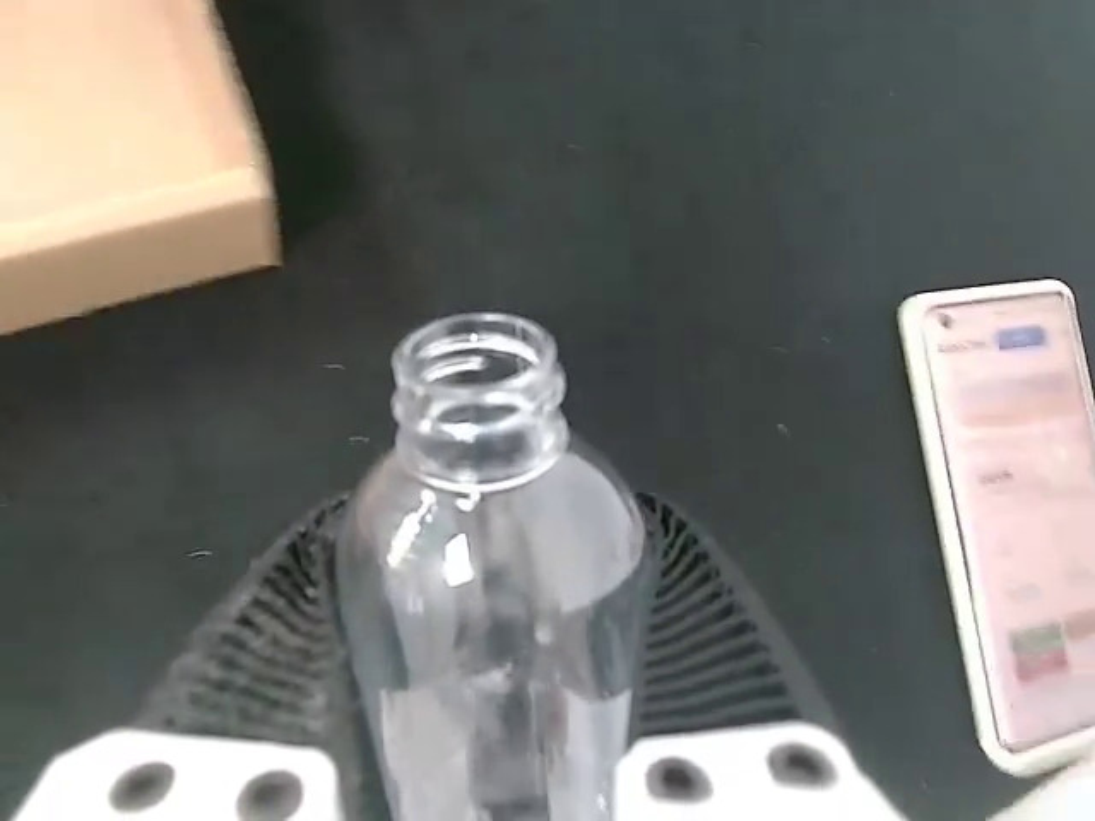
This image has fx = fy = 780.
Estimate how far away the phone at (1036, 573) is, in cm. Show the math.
Physical span ≈ 16.5 cm
Endpoints: (982, 287), (1072, 759)
Span in pixels = sqrt((1072 - 982)^2 + (759 - 287)^2) = 481 px
Depth = focal length * physical span / span in pixels = 780 * 16.5 / 481 = 26.8 cm
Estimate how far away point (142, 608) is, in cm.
20.3
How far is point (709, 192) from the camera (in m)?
0.25
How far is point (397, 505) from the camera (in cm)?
10.6
